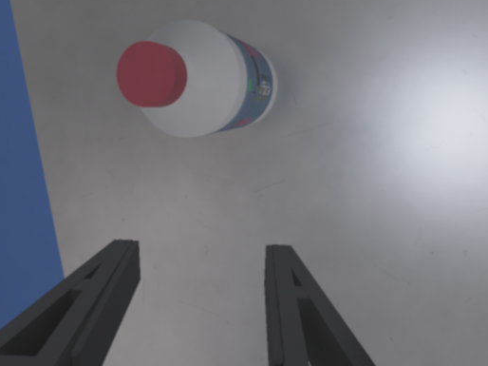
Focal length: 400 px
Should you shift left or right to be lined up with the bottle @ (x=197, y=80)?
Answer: Pretty sure it's left.
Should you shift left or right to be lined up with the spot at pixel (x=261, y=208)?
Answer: Pretty sure it's right.
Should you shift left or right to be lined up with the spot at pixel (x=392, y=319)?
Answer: Pretty sure it's right.
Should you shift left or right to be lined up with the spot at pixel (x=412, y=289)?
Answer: Pretty sure it's right.
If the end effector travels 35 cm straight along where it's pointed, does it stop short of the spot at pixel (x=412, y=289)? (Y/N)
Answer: N.
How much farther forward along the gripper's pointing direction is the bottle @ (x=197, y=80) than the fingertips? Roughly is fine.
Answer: Still 0.11 m.
